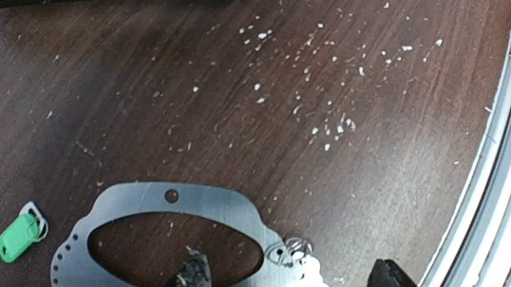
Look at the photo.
With sorted(objs, key=lambda o: -o.x), would the green tag at 22,233 appear before or after a detection at the image's centre column? -> After.
If the two vertical halves of the frame changed places, would the green tag at 22,233 be found to the right of the centre line? -> Yes.
